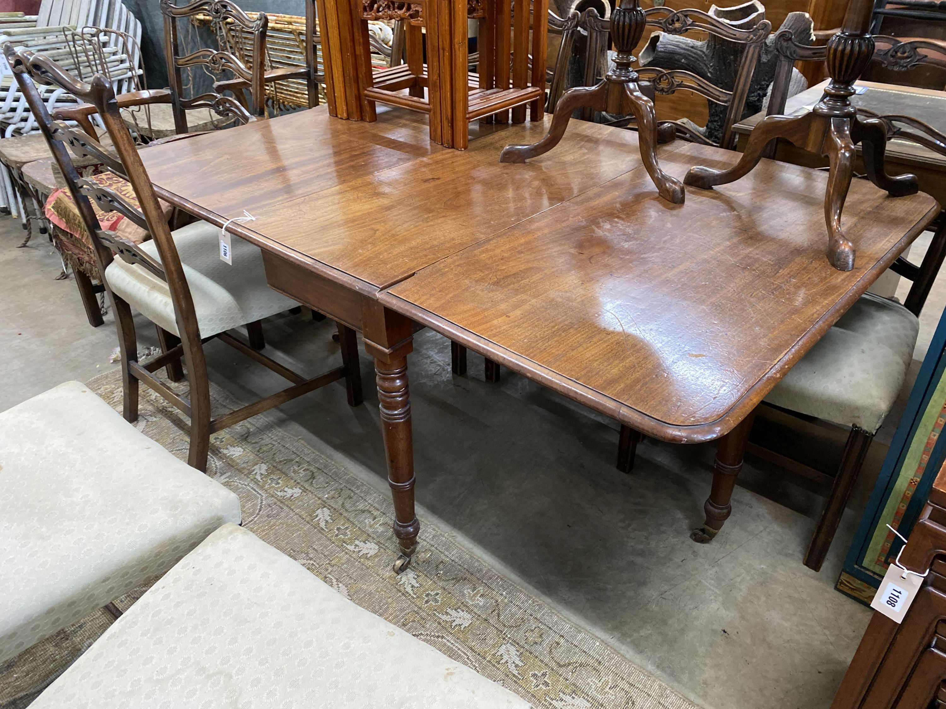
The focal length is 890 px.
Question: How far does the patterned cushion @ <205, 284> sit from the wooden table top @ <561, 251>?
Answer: 0.89 meters.

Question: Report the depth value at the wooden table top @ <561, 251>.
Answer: 1.57 meters.

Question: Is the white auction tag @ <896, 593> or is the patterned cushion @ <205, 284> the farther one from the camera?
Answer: The patterned cushion.

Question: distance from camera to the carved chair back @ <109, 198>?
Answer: 1.82 meters.

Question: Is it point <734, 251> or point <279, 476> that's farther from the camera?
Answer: Point <279, 476>.

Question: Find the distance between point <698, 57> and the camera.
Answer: 2.79 meters.

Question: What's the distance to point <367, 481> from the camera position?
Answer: 2.15 meters.

